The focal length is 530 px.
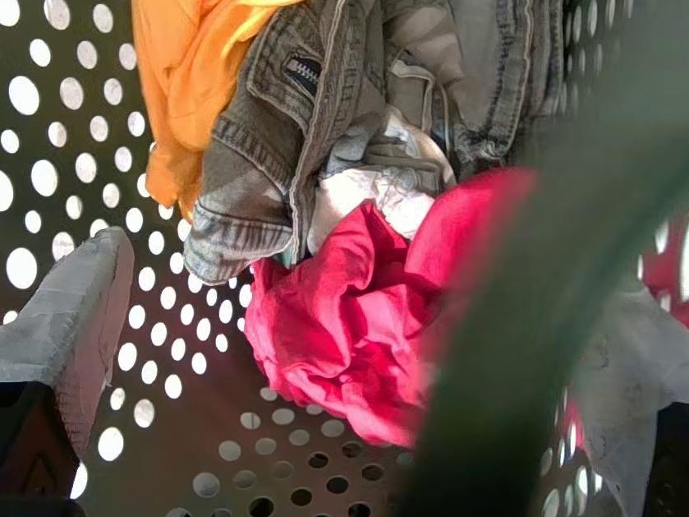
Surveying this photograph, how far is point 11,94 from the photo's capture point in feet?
0.573

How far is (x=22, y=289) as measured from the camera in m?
0.175

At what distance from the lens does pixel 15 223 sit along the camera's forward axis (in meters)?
0.175

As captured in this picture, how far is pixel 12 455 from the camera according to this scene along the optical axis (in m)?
0.062

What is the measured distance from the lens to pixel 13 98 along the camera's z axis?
0.575ft

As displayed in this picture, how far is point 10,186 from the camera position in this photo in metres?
0.175

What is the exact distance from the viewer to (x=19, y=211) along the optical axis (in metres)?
0.177

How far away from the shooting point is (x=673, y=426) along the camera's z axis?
0.078 metres

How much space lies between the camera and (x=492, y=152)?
297 mm
